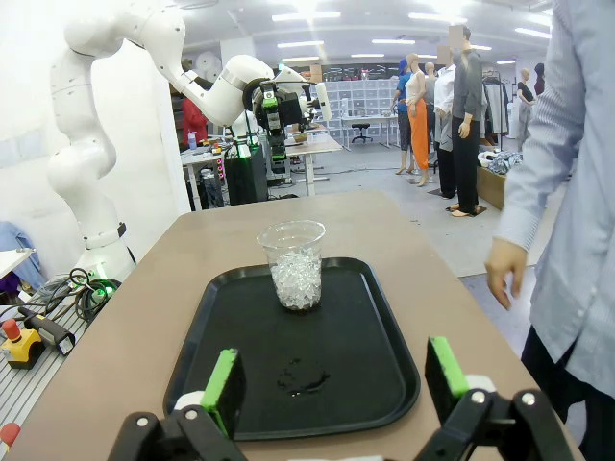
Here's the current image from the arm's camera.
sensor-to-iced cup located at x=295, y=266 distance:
42.8 cm
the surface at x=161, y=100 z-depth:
174.8 cm
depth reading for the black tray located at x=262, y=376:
35.4 cm
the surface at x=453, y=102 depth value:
290.0 cm
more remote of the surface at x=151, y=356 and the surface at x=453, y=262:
the surface at x=453, y=262
